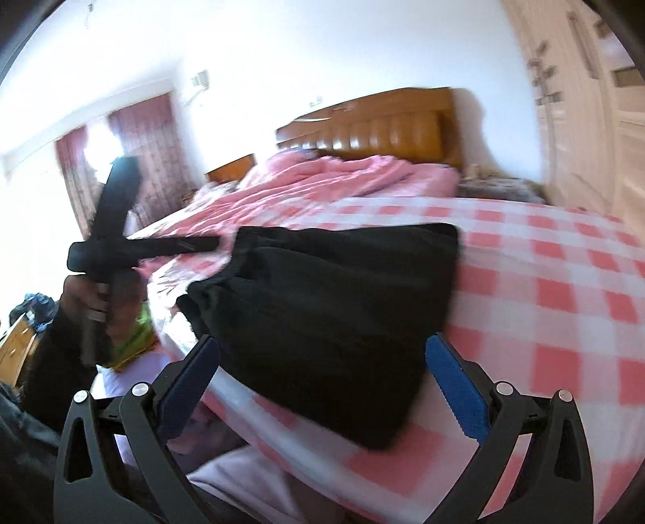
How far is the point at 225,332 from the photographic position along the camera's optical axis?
211mm

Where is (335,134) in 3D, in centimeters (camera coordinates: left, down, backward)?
(-9.3, -112.4, -188.2)

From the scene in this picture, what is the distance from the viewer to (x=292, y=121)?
7.084 ft

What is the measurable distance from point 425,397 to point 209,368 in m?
0.169

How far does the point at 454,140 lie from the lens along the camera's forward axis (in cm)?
138.4

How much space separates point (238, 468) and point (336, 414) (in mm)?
213

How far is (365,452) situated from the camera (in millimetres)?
147

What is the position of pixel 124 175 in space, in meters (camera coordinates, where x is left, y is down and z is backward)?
(0.194, -0.089, -0.171)

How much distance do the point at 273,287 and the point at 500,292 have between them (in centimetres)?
26.2

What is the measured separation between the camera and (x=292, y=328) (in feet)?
0.666

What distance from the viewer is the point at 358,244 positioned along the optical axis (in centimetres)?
30.3

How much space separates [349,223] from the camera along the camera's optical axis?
545mm

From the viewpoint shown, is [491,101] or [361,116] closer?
[491,101]

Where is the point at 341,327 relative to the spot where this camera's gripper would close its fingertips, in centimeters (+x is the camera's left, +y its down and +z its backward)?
(-1.2, 1.0, -5.9)

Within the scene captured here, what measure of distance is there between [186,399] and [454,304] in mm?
267

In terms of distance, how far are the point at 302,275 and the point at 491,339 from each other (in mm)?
206

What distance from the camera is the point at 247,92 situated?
92.36 inches

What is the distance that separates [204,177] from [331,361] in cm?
453.9

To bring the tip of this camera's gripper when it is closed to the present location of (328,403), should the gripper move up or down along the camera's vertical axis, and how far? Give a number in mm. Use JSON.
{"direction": "down", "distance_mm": 59}

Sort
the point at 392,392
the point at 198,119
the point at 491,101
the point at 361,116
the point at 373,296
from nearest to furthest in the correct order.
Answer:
1. the point at 392,392
2. the point at 373,296
3. the point at 491,101
4. the point at 361,116
5. the point at 198,119

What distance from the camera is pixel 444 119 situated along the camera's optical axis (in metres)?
1.324

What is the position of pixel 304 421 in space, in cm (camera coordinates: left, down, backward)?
(1.7, 13.3, -18.5)

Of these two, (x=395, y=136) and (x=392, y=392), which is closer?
(x=392, y=392)

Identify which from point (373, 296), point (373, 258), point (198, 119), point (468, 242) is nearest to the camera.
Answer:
point (373, 296)

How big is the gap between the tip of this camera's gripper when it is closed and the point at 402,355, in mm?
71

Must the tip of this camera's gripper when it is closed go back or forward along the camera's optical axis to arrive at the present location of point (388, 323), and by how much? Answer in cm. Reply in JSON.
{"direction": "forward", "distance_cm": 5.5}

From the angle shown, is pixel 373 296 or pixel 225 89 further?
pixel 225 89
